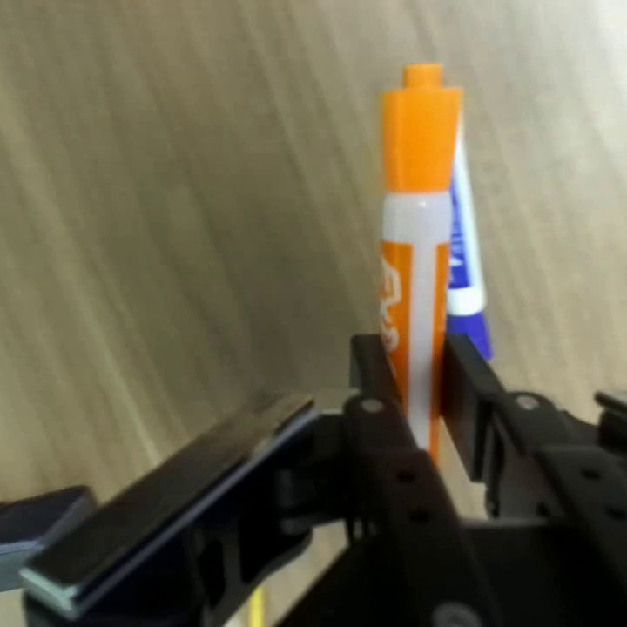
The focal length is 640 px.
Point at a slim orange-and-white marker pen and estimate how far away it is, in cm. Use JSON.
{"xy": [421, 105], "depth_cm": 13.9}
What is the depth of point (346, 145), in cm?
28.8
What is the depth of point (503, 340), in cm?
29.9
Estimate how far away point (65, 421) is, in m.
0.371
